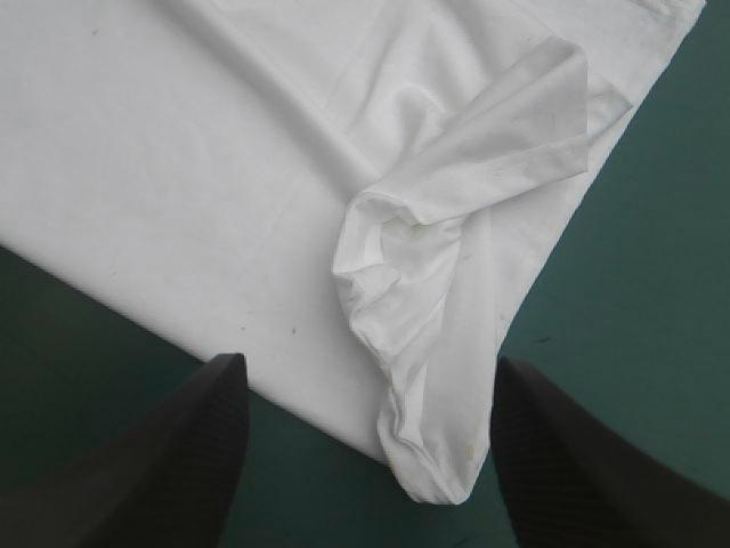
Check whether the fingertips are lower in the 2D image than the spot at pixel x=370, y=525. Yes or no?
no
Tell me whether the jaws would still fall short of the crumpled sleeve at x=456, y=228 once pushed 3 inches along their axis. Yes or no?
yes
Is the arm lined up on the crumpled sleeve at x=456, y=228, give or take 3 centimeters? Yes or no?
no
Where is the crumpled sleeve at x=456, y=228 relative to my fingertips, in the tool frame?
right: 1.9 inches, down: 0.9 inches, forward: 7.0 inches
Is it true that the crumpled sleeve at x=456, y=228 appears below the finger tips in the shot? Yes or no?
no
